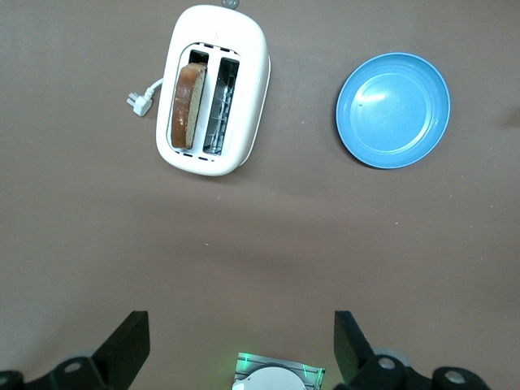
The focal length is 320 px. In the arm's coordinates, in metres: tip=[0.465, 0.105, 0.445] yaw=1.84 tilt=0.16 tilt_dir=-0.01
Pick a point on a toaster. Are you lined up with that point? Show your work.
Toaster: pixel (214, 36)
Spot straight below the gripper: (267, 174)
Error right in the picture: about -0.062 m
Error up in the picture: about 0.208 m
Picture right, in the arm's axes = (cos(yaw), sin(yaw)) = (cos(1.84), sin(1.84)) = (-0.266, 0.964)
Picture up, in the arm's axes = (-sin(yaw), cos(yaw)) = (-0.964, -0.266)
Move = error right * picture right + error up * picture up = -0.062 * (-0.266, 0.964) + 0.208 * (-0.964, -0.266) = (-0.184, -0.115) m
Target = tip + move = (0.465, 0.105) + (-0.184, -0.115) = (0.281, -0.010) m
Length of the move = sqrt((-0.184)^2 + (-0.115)^2) = 0.217 m
Lined up (within 0.02 m)? 0.217 >= 0.02, so no
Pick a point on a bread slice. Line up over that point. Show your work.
Bread slice: pixel (190, 83)
Spot straight below the gripper: (267, 174)
Error right in the picture: about -0.083 m
Error up in the picture: about 0.144 m
Picture right, in the arm's axes = (cos(yaw), sin(yaw)) = (cos(1.84), sin(1.84)) = (-0.266, 0.964)
Picture up, in the arm's axes = (-sin(yaw), cos(yaw)) = (-0.964, -0.266)
Move = error right * picture right + error up * picture up = -0.083 * (-0.266, 0.964) + 0.144 * (-0.964, -0.266) = (-0.117, -0.118) m
Target = tip + move = (0.465, 0.105) + (-0.117, -0.118) = (0.348, -0.013) m
Length of the move = sqrt((-0.117)^2 + (-0.118)^2) = 0.166 m
Already lined up (within 0.02 m)? 0.166 >= 0.02, so no
